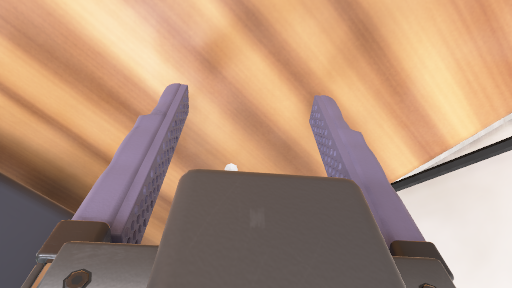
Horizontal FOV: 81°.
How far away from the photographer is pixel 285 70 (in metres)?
0.187

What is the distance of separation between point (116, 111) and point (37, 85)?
5.0cm

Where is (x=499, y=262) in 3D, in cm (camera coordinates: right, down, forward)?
(61.8, 30.1, 76.2)

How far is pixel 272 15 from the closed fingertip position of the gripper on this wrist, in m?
0.052

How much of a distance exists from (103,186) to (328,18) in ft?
0.476

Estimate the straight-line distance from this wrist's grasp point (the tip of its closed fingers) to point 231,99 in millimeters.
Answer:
35

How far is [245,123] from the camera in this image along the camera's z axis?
0.682 ft

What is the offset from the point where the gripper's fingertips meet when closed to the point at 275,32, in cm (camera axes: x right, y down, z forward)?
(1.4, -4.2, 0.8)

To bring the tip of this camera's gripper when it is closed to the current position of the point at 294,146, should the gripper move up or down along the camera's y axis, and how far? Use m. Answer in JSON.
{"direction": "down", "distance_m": 0.024}

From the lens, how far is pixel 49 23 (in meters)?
0.173

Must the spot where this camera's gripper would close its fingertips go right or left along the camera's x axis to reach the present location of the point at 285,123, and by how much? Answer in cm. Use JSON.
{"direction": "right", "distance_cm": 2.3}

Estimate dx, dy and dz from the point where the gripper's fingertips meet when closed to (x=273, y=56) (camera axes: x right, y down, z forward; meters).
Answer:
(0.013, -0.031, 0.015)

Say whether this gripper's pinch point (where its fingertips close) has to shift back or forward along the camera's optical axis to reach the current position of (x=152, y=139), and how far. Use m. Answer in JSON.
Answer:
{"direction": "back", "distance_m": 0.055}

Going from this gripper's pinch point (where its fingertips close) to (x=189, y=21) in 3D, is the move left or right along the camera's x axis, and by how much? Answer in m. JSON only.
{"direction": "left", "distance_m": 0.035}

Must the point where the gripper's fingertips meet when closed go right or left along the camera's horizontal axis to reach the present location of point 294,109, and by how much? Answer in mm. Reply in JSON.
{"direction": "right", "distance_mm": 29}

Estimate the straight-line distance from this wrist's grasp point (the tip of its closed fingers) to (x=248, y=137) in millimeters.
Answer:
50

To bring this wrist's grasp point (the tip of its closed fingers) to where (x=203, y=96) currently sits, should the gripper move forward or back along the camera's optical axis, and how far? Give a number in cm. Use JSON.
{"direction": "forward", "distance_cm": 3.0}

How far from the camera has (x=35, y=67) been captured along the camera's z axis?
7.38 inches

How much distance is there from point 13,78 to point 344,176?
0.211m

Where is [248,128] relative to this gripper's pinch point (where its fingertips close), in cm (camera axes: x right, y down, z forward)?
(-0.2, 1.2, 4.3)
